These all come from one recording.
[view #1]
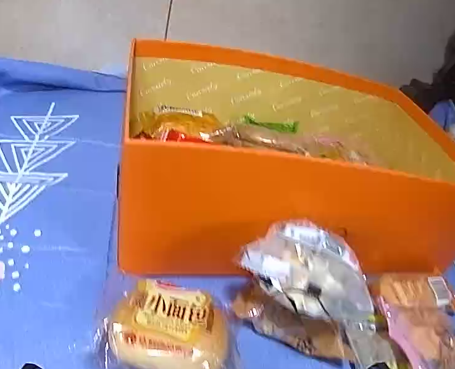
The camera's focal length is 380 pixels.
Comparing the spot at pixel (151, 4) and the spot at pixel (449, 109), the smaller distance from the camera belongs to the spot at pixel (151, 4).
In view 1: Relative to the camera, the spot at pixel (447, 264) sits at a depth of 13.7 inches.
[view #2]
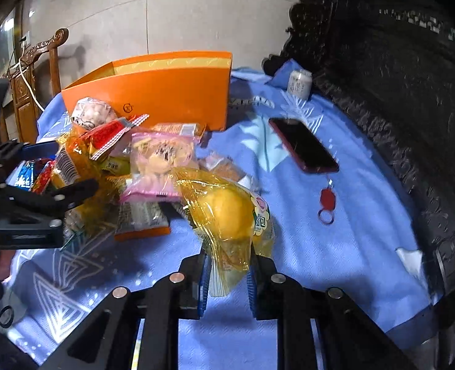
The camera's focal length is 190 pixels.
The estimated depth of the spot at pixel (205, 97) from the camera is 10.9 inches.
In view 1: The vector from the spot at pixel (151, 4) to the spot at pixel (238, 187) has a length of 15.1 inches.
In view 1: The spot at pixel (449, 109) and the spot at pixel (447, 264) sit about 13.6 inches from each other.
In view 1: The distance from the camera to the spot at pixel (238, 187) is 9.3 inches.
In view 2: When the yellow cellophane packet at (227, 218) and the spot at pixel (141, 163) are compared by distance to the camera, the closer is the yellow cellophane packet at (227, 218).
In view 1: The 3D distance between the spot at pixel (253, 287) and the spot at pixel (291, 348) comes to 2.1 inches.
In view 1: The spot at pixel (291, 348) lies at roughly 10.0 inches from the camera.
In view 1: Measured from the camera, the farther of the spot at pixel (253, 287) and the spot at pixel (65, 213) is the spot at pixel (65, 213).
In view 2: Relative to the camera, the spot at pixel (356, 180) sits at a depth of 10.2 inches.
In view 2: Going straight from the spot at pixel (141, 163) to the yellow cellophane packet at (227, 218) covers 4.7 inches.
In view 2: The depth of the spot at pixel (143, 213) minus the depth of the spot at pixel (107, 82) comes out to -2.2 inches.
